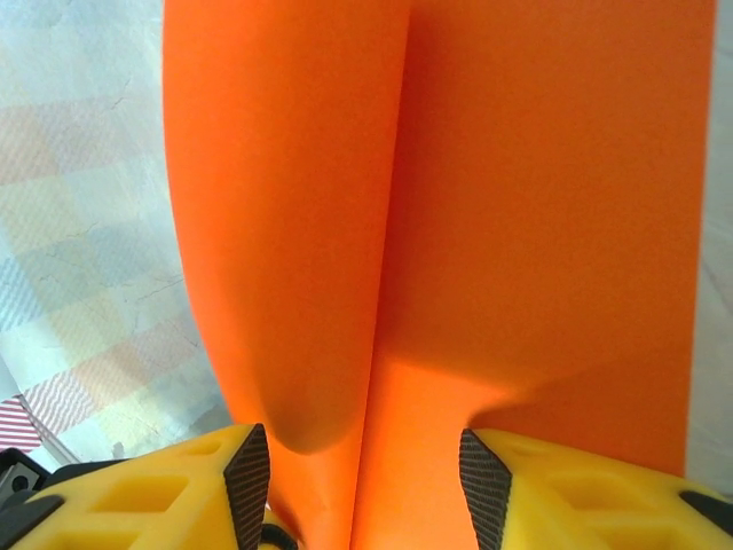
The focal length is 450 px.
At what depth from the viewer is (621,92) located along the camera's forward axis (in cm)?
5.2

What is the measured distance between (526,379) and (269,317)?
0.150 ft

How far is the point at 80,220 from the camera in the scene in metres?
0.181

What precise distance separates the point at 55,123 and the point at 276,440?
0.465ft

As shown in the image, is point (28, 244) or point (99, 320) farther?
point (28, 244)

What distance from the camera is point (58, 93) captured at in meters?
0.146

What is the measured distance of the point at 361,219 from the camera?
72mm

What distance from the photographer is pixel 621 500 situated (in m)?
0.063

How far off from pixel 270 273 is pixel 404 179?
2.8 centimetres

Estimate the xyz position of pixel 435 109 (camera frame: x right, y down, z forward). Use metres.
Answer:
(0.011, -0.025, 0.066)

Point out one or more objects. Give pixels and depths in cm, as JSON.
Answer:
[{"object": "paper", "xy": [458, 229], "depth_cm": 7.0}]

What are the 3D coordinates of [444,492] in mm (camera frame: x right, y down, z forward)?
(18, 46, 96)

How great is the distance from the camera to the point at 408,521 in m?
0.106

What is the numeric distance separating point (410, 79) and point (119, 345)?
8.04 inches

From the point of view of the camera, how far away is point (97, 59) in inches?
4.82

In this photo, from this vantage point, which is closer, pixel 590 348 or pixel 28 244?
pixel 590 348

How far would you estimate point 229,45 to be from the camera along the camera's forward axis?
0.064 metres
